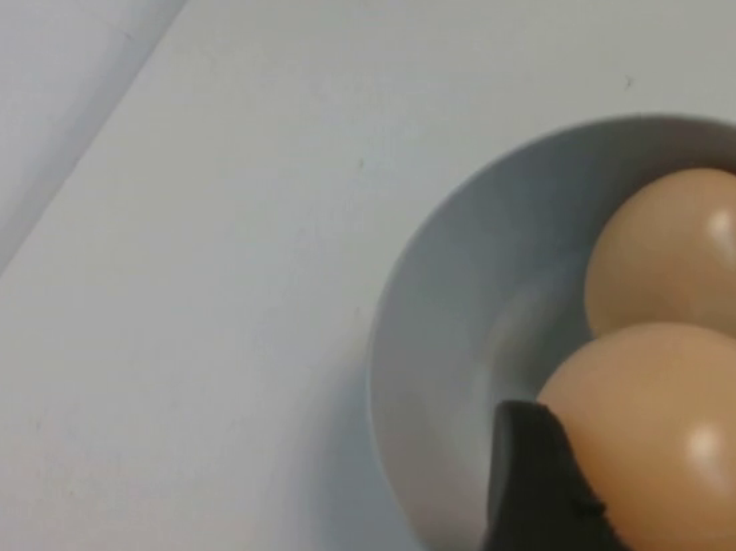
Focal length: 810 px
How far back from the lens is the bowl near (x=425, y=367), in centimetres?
23.9
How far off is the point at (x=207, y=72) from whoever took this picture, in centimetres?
42.9
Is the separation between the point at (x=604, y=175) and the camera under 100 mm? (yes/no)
no
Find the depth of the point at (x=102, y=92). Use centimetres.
43.6
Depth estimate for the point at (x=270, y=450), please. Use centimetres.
30.7
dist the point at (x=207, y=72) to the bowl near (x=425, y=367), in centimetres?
25.2
